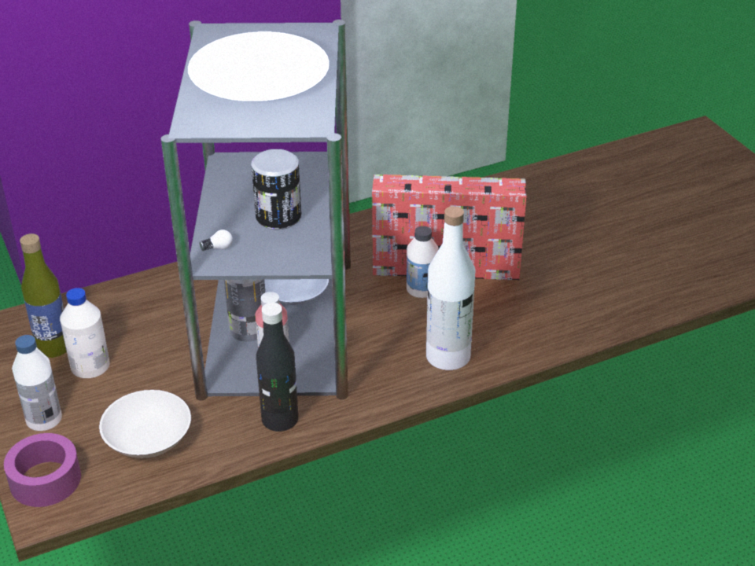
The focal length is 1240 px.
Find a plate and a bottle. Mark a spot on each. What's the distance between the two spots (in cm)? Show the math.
Plate: at (258, 66), depth ≈ 188.6 cm
Bottle: at (276, 373), depth ≈ 190.8 cm
Difference across the image ≈ 46.9 cm
Depth difference = 190.8 - 188.6 = 2.2 cm
Straight-line distance = √(difference across the image² + depth difference²) = √(46.9² + 2.2²) = 47.0 cm
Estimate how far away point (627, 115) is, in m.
3.985
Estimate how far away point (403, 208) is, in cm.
220.0
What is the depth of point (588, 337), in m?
2.160
